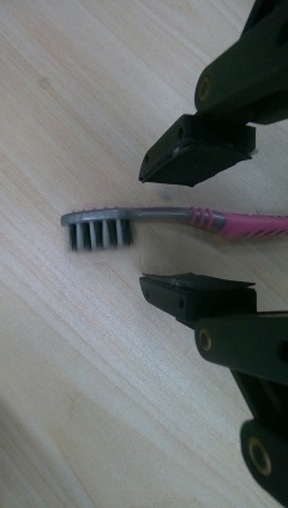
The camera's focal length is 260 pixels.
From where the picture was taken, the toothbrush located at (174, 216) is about 12 centimeters away.
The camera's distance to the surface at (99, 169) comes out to 12 centimeters.
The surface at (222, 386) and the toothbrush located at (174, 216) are 8 centimeters apart.
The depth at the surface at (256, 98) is 6 centimeters.
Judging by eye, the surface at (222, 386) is 11 centimeters from the camera.
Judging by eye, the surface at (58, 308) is 12 centimeters from the camera.
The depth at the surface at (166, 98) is 13 centimeters.
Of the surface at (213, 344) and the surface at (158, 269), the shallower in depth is the surface at (213, 344).
